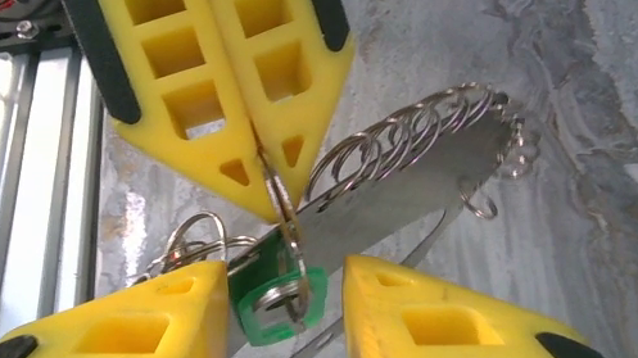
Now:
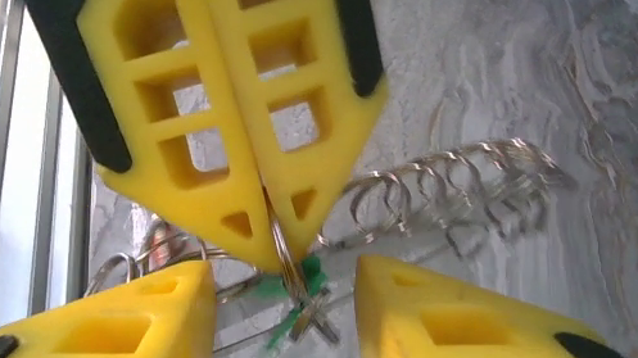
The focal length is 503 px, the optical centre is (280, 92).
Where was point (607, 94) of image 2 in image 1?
[590, 147]
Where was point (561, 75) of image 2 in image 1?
[544, 131]
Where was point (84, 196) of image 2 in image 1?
[89, 265]
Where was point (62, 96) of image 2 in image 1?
[69, 167]
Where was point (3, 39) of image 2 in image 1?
[13, 116]
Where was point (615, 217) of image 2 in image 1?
[611, 265]
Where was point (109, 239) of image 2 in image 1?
hidden
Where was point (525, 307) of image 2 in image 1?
on the gripper
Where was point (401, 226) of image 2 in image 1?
hidden
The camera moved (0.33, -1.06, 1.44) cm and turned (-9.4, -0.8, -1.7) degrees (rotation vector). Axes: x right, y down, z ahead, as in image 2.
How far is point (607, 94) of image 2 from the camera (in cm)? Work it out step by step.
Same point in image 1: (590, 147)
Lens distortion: small
Corrected for the turn = (590, 147) rotated by (9.4, 0.8, 1.7) degrees = (597, 74)
Shift in y = 74 - 94 = -20 px
Pixels from centre = 74 - 92 = -18 px
Depth = (focal length * move down - pixels from centre * move ahead) / shift = (503 * (-1.06) - (-18) * 1.44) / (-20) = (-533.18 - (-25.92)) / (-20) = -507.26 / (-20) = 25.4 cm
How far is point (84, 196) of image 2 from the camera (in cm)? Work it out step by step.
Same point in image 1: (89, 265)
Lens distortion: small
Corrected for the turn = (89, 265) rotated by (9.4, 0.8, 1.7) degrees = (101, 171)
Shift in y = 171 - 196 = -25 px
Pixels from centre = 171 - 92 = 79 px
Depth = (focal length * move down - pixels from centre * move ahead) / shift = (503 * (-1.06) - 79 * 1.44) / (-25) = (-533.18 - 113.76) / (-25) = -646.94 / (-25) = 25.9 cm
